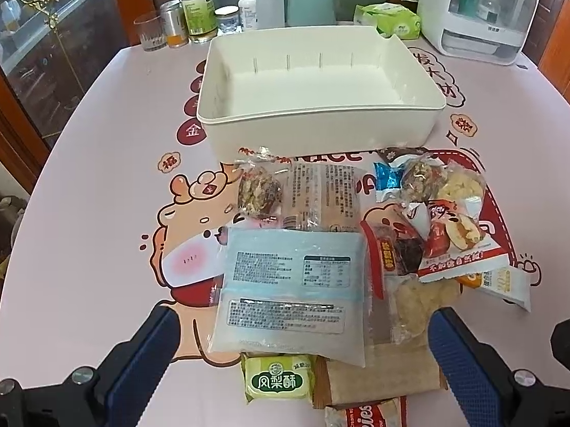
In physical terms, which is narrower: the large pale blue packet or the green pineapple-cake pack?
green pineapple-cake pack

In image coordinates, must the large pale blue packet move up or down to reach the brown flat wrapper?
down

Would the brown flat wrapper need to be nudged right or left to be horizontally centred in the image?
left

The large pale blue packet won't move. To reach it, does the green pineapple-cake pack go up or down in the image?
up

